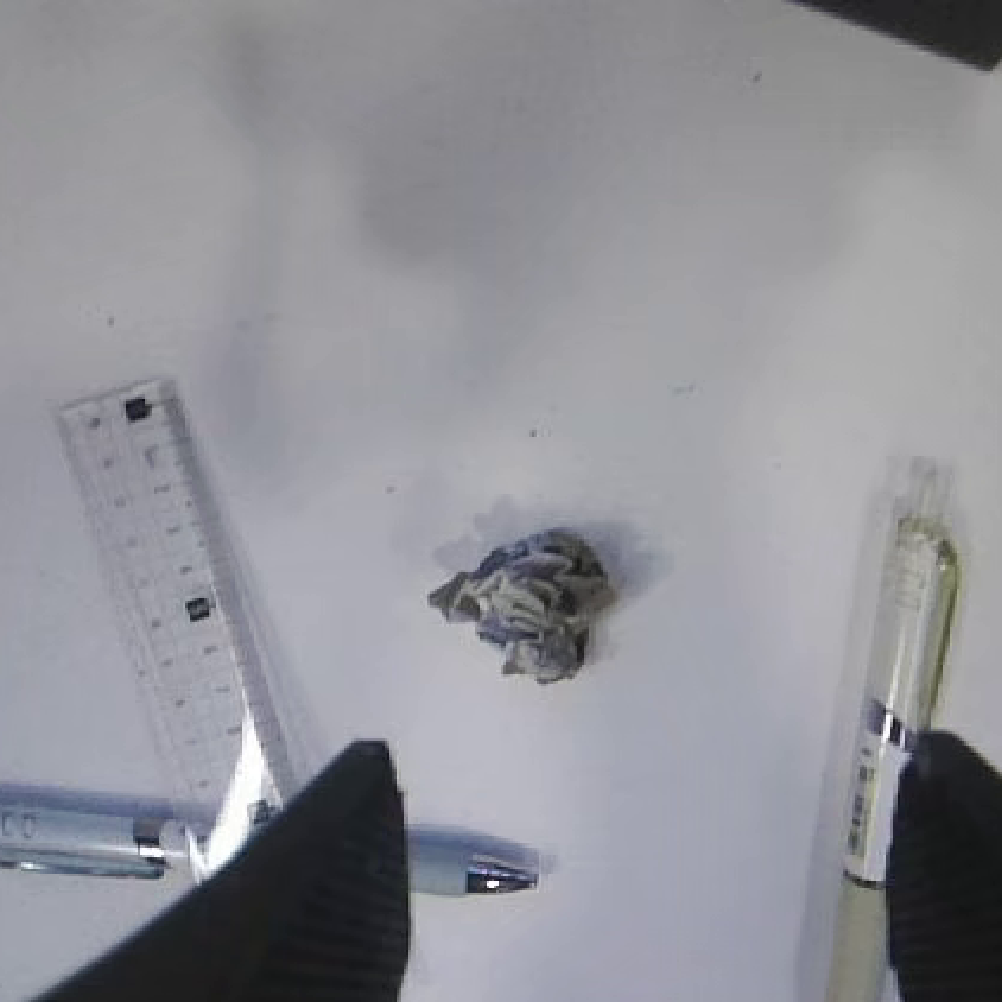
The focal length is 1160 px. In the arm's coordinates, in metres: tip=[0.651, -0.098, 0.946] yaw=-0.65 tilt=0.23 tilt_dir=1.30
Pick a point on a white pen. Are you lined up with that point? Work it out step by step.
White pen: pixel (920, 575)
Spot straight below the gripper: (687, 495)
Error right in the picture ≈ 0.052 m
Error up in the picture ≈ -0.016 m
Picture right, in the arm's axes = (cos(yaw), sin(yaw)) = (cos(-0.65), sin(-0.65)) = (0.796, -0.605)
Picture up, in the arm's axes = (-sin(yaw), cos(yaw)) = (0.605, 0.796)
Move = error right × picture right + error up × picture up = 0.052 × (0.796, -0.605) + (-0.016) × (0.605, 0.796) = (0.032, -0.044) m
Target = tip + move = (0.651, -0.098) + (0.032, -0.044) = (0.683, -0.142) m
Length of the move = √(0.032² + (-0.044)²) = 0.054 m
Lined up (within 0.02 m)? 0.054 ≥ 0.02, so no
